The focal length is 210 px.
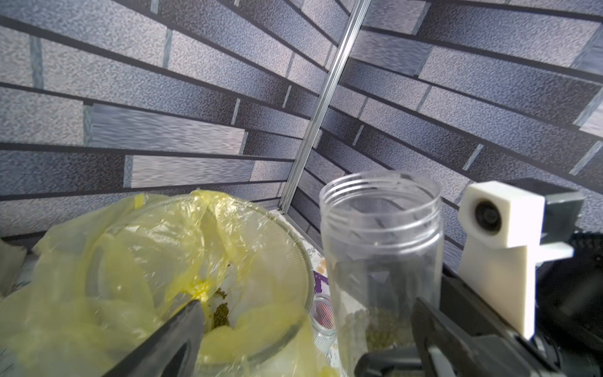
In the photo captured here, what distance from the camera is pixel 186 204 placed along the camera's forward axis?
0.980ft

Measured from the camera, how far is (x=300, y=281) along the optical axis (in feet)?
0.936

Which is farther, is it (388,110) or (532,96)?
(388,110)

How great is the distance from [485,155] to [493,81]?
0.170 m

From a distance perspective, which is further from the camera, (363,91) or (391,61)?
(363,91)

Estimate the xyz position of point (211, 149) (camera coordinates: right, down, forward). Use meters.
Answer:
(-0.269, -0.103, 0.612)

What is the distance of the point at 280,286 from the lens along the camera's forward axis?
31.3 cm

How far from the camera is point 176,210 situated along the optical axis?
0.934 ft

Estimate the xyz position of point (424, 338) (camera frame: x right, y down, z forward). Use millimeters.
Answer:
(48, 57, 85)

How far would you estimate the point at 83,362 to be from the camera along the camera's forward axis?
0.137 m

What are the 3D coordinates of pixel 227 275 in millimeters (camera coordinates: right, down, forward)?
(-128, 138, 353)

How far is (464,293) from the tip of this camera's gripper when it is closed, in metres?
0.127

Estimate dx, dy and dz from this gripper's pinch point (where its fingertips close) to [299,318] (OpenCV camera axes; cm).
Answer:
(-0.6, 7.5, 12.2)

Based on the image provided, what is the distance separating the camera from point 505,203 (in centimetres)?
11.5

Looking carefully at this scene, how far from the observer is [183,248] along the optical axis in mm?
269

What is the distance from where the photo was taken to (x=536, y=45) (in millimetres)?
473

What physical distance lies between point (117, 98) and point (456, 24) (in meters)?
0.815

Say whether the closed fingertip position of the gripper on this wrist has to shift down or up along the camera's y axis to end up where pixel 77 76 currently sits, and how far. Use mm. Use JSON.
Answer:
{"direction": "up", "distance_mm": 227}

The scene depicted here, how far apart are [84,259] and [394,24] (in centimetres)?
85.3

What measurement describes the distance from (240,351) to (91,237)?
6.57 inches

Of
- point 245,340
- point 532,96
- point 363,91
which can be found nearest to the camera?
point 245,340

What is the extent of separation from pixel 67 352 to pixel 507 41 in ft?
2.769

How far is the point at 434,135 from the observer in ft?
1.987

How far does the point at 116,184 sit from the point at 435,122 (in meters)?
0.828

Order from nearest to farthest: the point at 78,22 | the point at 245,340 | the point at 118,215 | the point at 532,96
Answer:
1. the point at 245,340
2. the point at 118,215
3. the point at 78,22
4. the point at 532,96

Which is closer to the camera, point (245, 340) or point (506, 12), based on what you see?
point (245, 340)

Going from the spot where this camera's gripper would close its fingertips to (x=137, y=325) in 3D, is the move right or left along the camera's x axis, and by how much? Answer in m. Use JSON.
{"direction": "left", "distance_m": 0.124}
